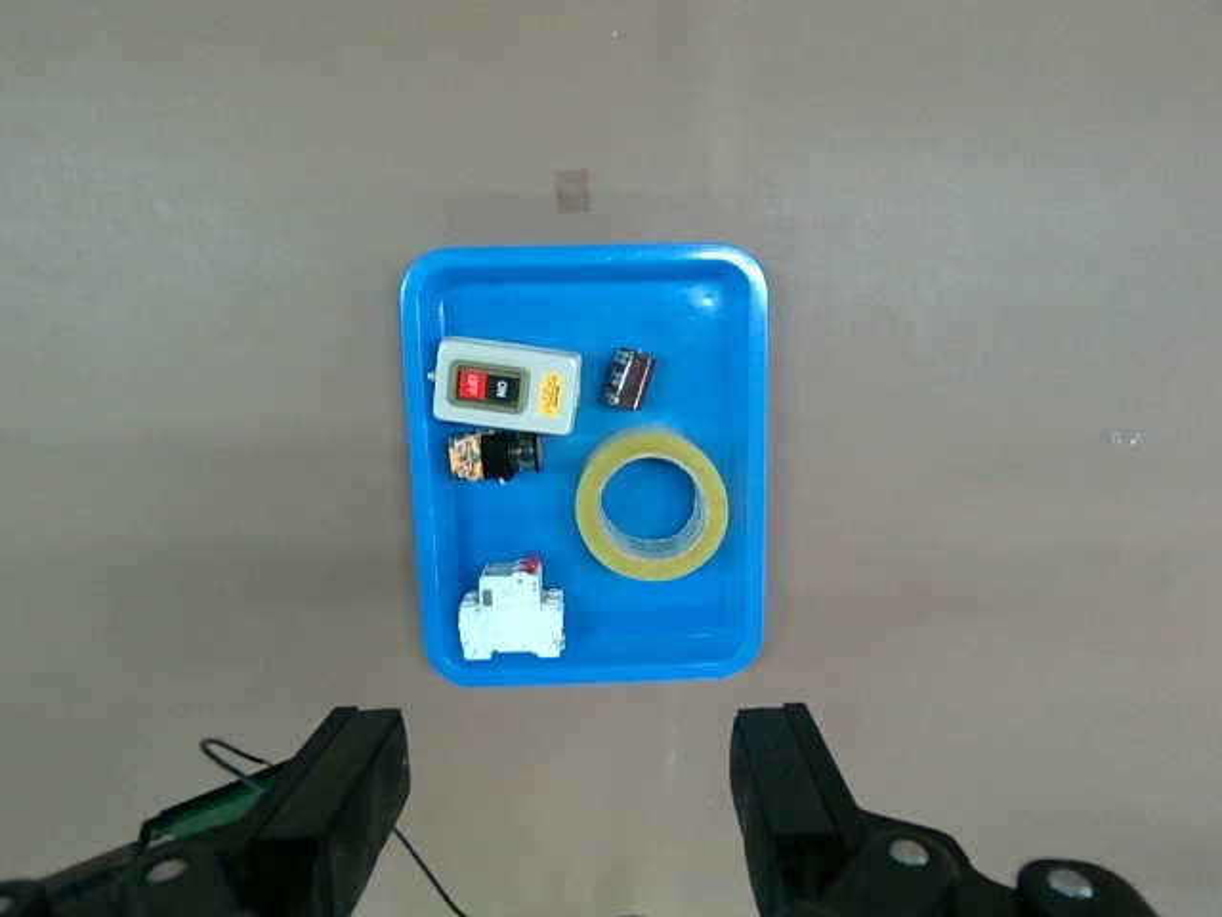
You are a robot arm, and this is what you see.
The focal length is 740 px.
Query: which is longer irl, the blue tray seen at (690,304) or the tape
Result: the blue tray
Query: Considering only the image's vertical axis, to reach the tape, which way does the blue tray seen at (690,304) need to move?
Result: down
